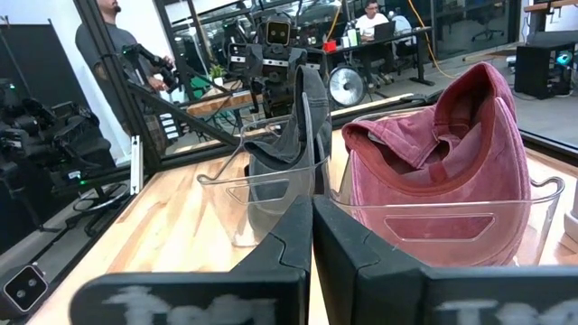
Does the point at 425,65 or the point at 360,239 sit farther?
the point at 425,65

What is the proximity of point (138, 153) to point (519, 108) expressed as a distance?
352.0cm

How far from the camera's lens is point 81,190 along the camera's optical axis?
798 millimetres

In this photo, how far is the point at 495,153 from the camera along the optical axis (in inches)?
10.09

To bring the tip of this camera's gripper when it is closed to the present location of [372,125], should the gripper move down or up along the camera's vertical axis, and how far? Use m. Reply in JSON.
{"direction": "up", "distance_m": 0.064}

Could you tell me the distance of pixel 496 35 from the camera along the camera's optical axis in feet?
15.397

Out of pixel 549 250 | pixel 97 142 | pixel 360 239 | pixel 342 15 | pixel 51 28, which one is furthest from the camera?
pixel 342 15

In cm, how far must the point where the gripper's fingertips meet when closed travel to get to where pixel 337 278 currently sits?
3.7

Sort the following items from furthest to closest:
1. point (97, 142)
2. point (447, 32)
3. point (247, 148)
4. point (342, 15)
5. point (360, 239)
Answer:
1. point (447, 32)
2. point (342, 15)
3. point (97, 142)
4. point (247, 148)
5. point (360, 239)

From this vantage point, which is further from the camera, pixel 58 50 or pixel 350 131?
pixel 58 50

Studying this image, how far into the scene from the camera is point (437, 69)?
4849mm

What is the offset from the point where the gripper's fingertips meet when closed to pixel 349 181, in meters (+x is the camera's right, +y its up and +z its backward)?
(0.060, -0.004, -0.221)

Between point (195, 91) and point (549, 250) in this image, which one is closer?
point (549, 250)

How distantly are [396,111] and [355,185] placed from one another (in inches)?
19.51

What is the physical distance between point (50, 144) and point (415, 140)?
865 millimetres

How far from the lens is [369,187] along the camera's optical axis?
317 mm

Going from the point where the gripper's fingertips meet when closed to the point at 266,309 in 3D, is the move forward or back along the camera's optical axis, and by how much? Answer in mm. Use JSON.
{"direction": "back", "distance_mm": 75}

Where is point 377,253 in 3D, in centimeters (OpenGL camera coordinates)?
(2.0, -2.0, -6.4)

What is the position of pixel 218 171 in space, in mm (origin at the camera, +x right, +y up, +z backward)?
(-164, -22, -697)

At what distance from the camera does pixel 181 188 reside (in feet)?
2.114

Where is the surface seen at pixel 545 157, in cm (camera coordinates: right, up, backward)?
(38.4, 0.6, -43.1)

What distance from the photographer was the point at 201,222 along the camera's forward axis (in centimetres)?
48.9

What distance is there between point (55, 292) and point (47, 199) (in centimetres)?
316.8

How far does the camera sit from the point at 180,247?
436 millimetres

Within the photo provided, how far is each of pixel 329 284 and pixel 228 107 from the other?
1.717m

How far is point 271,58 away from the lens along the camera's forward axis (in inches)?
21.73

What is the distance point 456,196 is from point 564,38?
3.963 m
